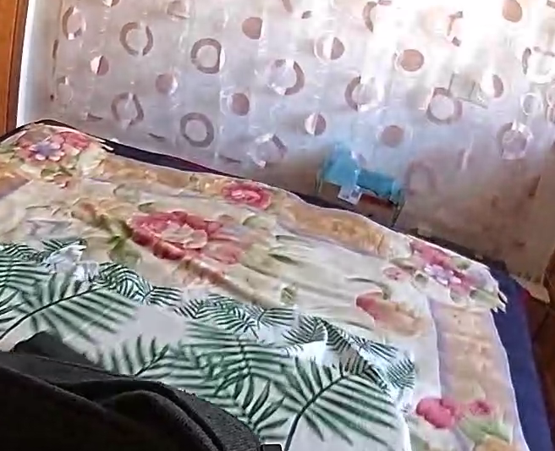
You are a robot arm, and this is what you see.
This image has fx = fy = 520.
Question: Quick one: depth of the spot at [428, 156], in cm? Roughly is fine.
Answer: Roughly 195 centimetres.

Question: Which is more close to camera, the spot at [285, 55] or the spot at [523, 335]?
Answer: The spot at [523, 335].

Question: What distance is there between the spot at [394, 307] and the spot at [523, 335], in cm? Roughly is fine.
Answer: Roughly 34 centimetres.

Question: Please report the distance between the lens and the spot at [459, 24]. (in cm) Roughly is fine.
Answer: Roughly 177 centimetres.

